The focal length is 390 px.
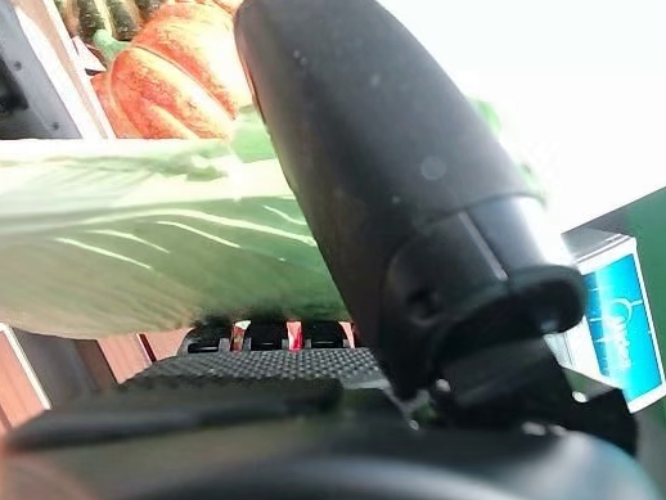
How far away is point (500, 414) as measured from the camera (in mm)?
61

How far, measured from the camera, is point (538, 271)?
0.06 meters

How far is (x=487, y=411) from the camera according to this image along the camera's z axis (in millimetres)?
61

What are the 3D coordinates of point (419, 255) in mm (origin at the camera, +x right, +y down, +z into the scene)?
(13, 1, 58)

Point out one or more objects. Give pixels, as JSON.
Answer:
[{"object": "lettuce", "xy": [97, 239]}]

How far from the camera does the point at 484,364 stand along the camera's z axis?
2.46 inches

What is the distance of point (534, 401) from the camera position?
2.41 inches

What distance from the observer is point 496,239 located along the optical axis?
0.06 meters

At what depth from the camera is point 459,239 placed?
5.7cm

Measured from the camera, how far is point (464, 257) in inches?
2.22
